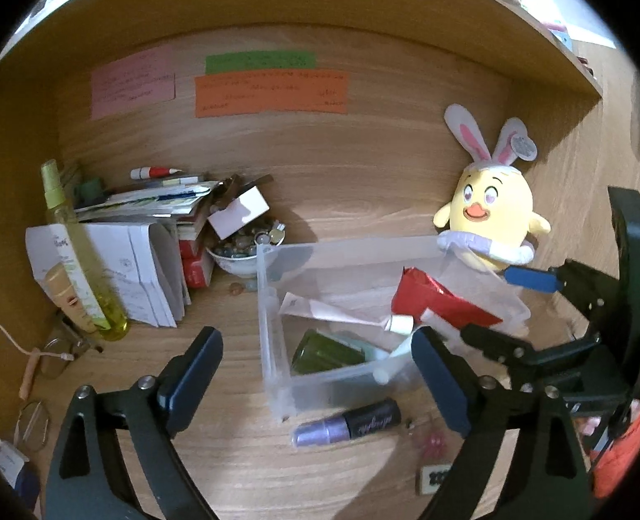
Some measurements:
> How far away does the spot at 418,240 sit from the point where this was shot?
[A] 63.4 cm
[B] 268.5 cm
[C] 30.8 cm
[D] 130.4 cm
[C]
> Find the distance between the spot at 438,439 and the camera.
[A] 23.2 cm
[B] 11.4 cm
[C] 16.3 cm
[C]
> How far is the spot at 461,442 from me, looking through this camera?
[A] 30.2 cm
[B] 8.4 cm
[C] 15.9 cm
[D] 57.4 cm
[C]
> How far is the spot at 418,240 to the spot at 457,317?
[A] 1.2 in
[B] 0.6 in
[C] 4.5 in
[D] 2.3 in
[C]
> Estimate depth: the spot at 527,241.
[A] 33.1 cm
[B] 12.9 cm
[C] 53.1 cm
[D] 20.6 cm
[A]
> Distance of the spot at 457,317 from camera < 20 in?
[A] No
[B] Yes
[B]
